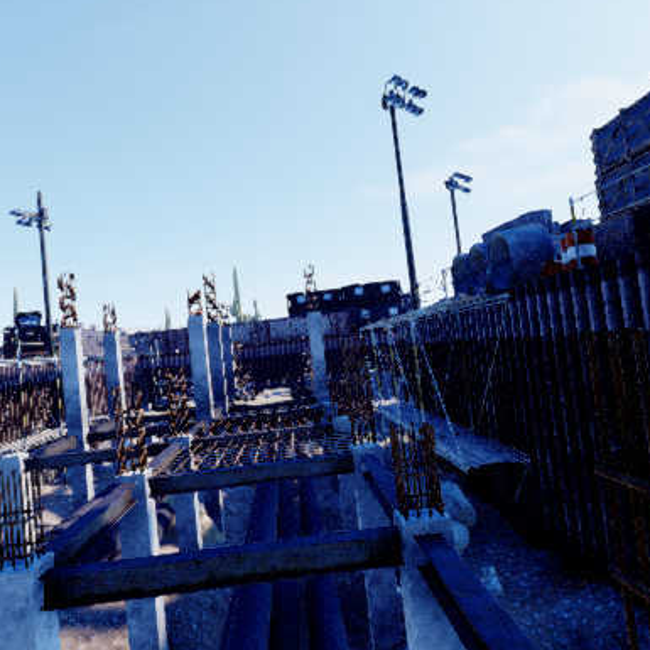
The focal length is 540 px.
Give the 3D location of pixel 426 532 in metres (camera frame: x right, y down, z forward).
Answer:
(1.22, 2.50, 6.62)

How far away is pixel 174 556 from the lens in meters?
6.71

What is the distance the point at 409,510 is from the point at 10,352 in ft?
129

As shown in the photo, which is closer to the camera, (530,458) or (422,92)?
(530,458)

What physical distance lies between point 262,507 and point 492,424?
7.05 meters

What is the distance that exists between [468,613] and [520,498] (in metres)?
10.6

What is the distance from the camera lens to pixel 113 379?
25883 mm

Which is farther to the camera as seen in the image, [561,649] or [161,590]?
[561,649]

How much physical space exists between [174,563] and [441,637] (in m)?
3.31

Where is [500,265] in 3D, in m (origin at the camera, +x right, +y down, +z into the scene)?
(5.14, -1.76, 15.99)

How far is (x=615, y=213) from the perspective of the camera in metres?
10.4

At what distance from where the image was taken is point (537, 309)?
12106 millimetres

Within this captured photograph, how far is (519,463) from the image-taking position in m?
14.3

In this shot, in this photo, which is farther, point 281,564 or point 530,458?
point 530,458

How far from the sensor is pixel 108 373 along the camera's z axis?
25886 mm

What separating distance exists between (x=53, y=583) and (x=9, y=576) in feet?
1.70

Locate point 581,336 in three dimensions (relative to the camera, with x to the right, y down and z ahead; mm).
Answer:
(4892, 210, 10475)

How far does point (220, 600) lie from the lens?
47.9 feet

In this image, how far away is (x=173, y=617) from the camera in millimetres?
13655

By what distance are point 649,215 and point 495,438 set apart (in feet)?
26.7

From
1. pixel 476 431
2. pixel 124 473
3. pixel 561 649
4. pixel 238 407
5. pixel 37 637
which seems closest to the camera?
pixel 37 637

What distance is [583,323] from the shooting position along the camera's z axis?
10.4 m

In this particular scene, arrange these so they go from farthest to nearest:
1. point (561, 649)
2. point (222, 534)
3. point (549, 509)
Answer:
point (222, 534) → point (549, 509) → point (561, 649)
